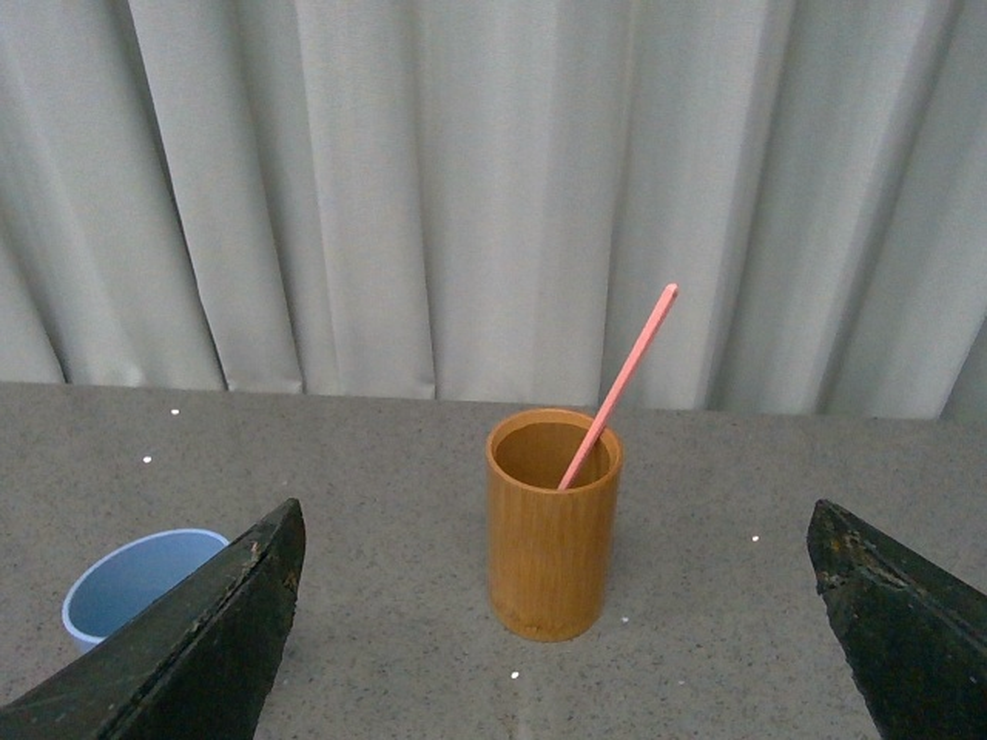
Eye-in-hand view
The blue cup right of the gripper? Yes or no?
=> No
How far forward is the blue cup, measured from the fingertips along where the gripper points (mm)?
=> 144 mm
Homework: given the wrist camera view, must the robot's hand move up or down to point directly at the blue cup?
=> Down
